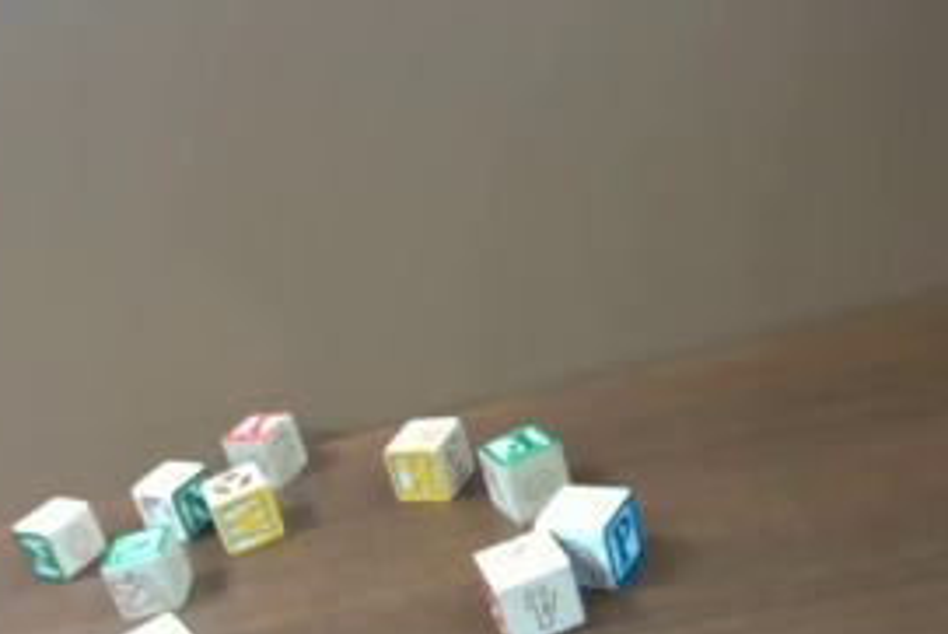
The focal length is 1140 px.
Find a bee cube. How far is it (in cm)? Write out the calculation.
Location: (526, 569)
Opposite edges: (492, 603), (570, 573)
Apparent size = √((570 − 492)² + (603 − 573)²) = 84 px
True size ≈ 3.1 cm
Depth = focal length × true size / apparent size = 1140 × 3.1 / 84 = 42.1 cm
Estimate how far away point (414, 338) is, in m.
0.627
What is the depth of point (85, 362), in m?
0.634
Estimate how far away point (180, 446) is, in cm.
65.7
